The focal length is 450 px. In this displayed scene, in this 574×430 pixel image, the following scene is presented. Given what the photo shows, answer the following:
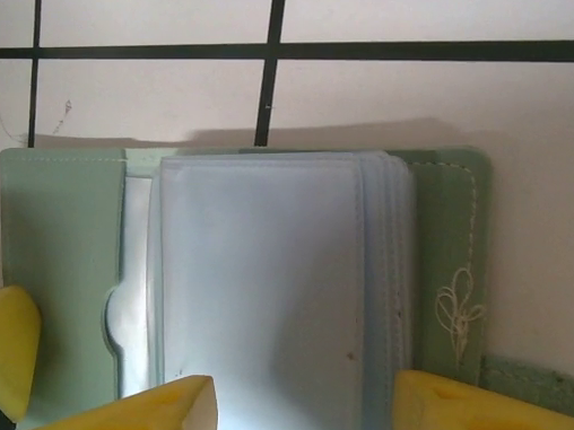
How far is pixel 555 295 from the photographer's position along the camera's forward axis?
0.271 ft

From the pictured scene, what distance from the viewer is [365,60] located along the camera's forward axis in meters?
0.100

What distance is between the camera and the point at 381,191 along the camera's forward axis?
90 millimetres

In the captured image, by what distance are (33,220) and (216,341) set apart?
9.1cm

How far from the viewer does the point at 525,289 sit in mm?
85

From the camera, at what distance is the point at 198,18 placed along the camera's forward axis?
12.4 centimetres

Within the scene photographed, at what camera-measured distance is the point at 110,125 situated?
0.467 ft

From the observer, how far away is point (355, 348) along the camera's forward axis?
9.1cm

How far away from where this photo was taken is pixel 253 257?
3.91 inches

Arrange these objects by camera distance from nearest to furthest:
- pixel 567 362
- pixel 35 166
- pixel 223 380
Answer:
pixel 567 362 → pixel 223 380 → pixel 35 166

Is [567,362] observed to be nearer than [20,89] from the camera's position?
Yes

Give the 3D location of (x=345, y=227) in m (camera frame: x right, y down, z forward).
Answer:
(0.012, 0.003, 0.090)

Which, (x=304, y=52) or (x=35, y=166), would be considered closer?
(x=304, y=52)

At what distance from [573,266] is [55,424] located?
0.094 m

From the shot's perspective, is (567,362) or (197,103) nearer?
(567,362)

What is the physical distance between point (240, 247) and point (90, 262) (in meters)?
0.068

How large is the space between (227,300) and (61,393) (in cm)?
9.2

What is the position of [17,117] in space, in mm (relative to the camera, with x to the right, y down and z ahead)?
(-100, -36, 168)

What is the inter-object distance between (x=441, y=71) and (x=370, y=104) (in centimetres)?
1.6

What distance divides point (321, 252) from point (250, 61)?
0.055 meters

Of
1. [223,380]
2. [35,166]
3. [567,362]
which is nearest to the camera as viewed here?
[567,362]

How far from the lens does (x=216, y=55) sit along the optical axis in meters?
0.121

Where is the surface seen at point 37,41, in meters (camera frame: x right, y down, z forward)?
(-0.088, -0.061, 0.160)
